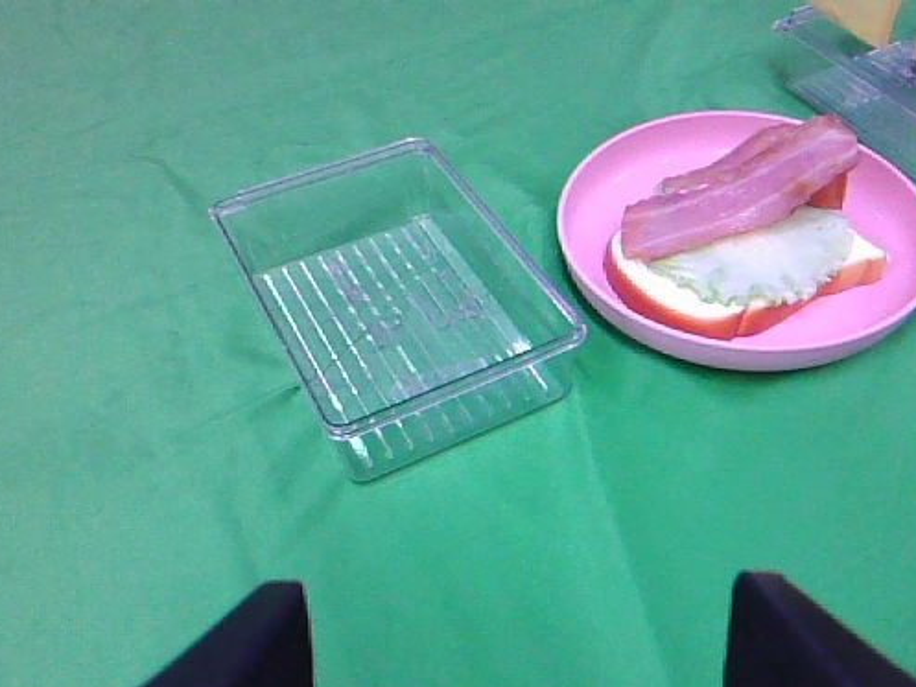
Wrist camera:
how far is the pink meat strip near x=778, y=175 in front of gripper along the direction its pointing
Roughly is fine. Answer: Only counting the approach direction, the pink meat strip near x=778, y=175 is forward of the fingertip plane by 41 centimeters.
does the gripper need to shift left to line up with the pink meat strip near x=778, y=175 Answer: nope
